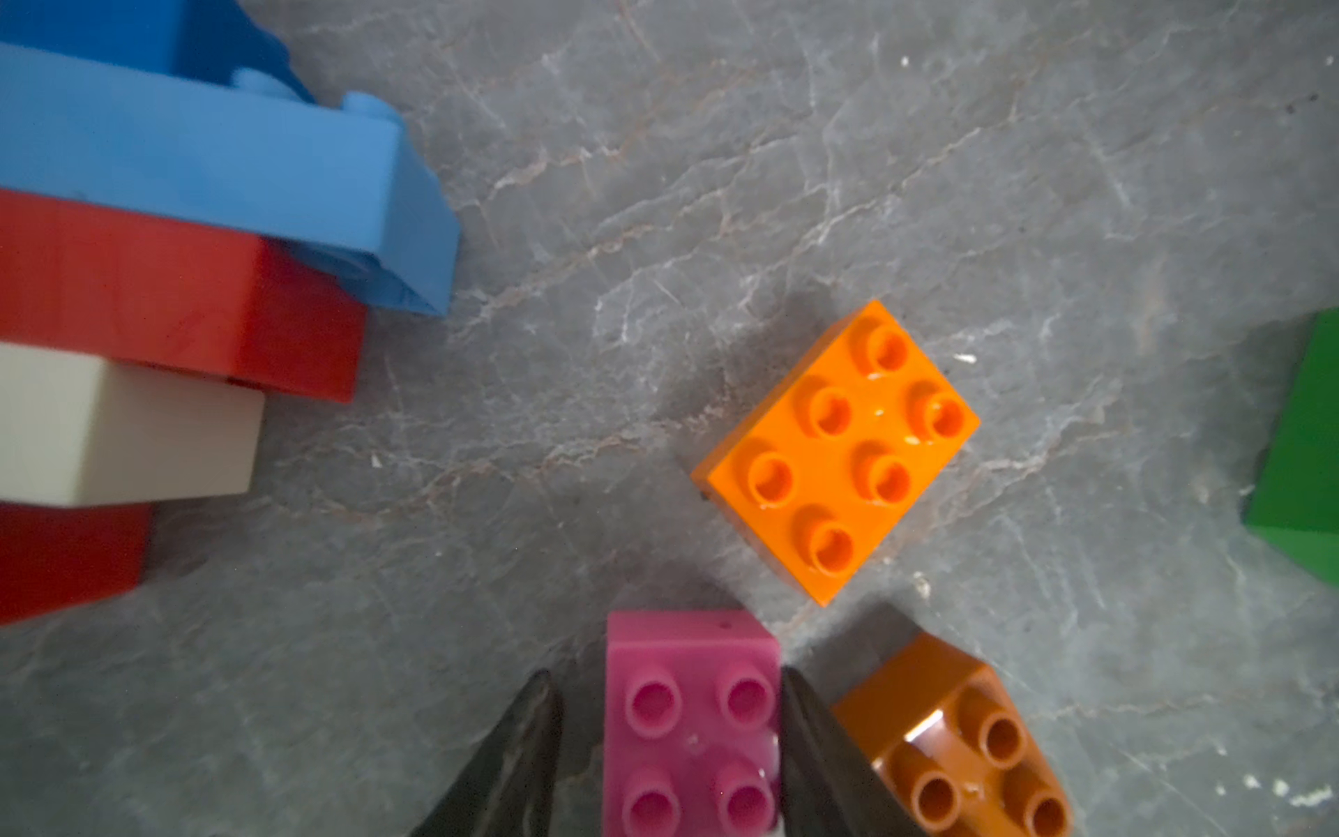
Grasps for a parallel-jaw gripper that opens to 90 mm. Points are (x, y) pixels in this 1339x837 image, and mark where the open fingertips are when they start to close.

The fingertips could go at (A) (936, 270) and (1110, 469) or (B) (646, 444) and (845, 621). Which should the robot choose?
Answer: B

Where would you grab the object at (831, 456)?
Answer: [[732, 352], [902, 545]]

